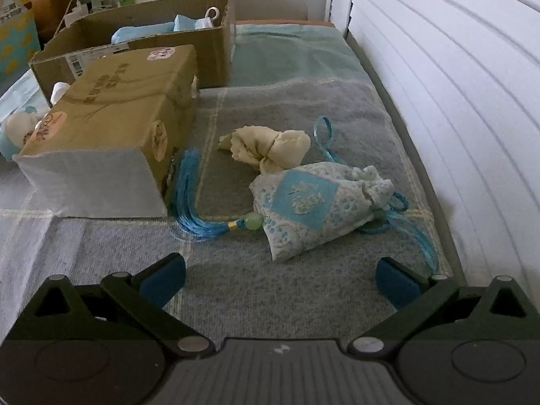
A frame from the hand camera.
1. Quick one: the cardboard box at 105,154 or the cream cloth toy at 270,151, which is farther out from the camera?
the cream cloth toy
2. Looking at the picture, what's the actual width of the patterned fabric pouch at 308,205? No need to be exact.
around 4 centimetres
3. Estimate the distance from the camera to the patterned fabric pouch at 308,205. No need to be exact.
around 15 centimetres
